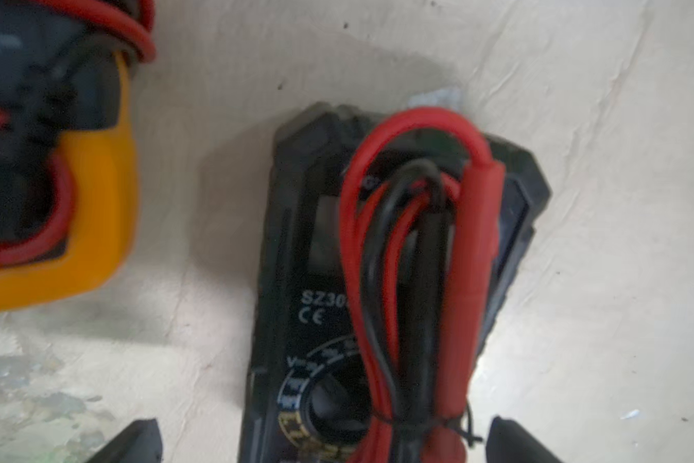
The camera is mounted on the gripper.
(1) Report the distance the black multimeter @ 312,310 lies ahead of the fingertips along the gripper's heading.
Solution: roughly 0.7 centimetres
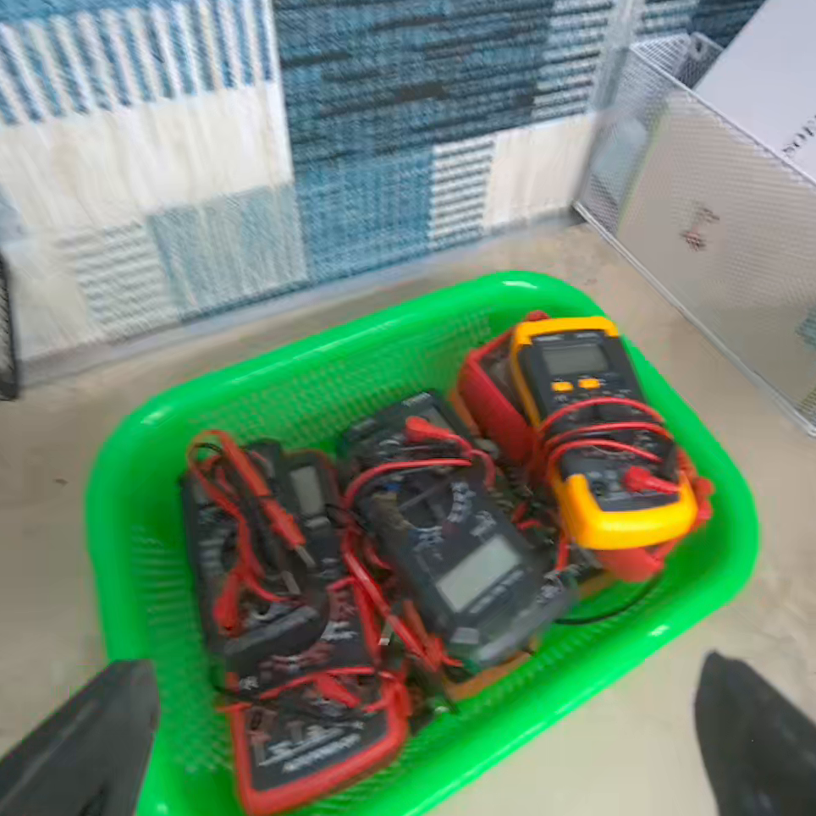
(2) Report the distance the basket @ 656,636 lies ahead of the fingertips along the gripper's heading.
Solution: roughly 14.9 centimetres
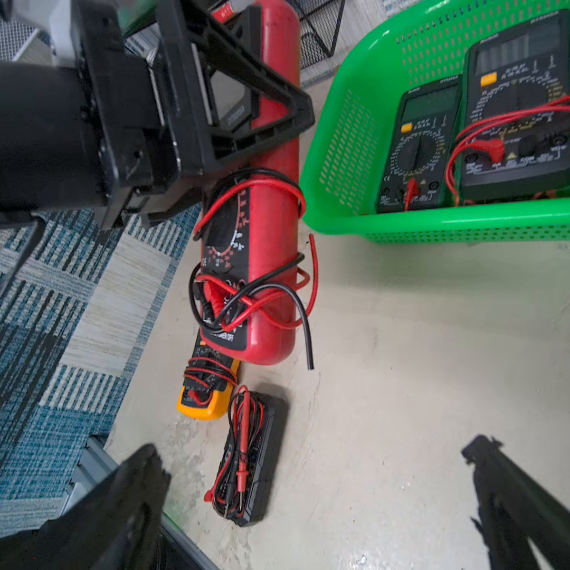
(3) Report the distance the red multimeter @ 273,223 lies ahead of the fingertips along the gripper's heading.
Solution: roughly 9.3 centimetres
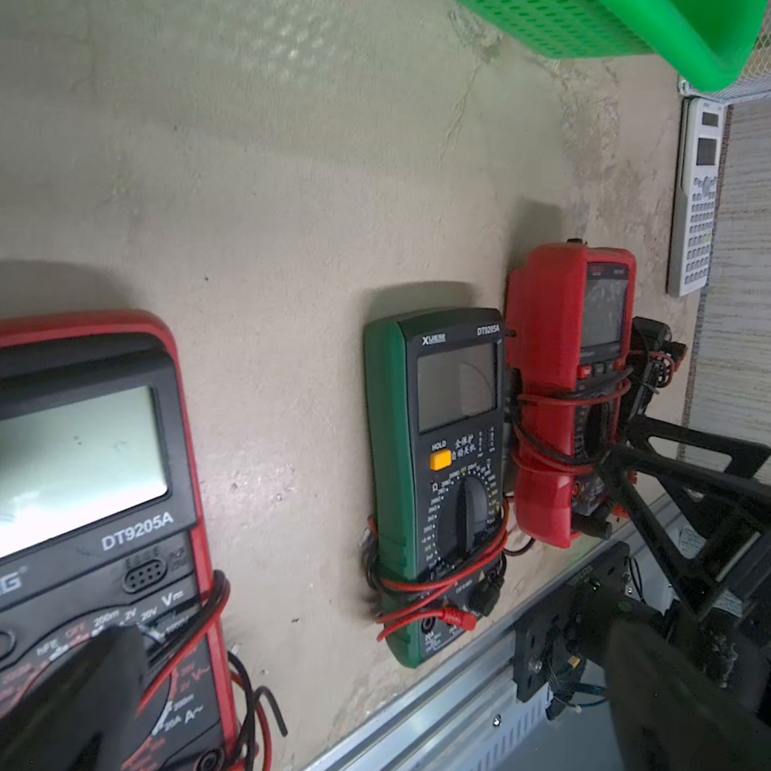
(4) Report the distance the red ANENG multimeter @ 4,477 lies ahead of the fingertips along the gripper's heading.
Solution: roughly 3.5 centimetres
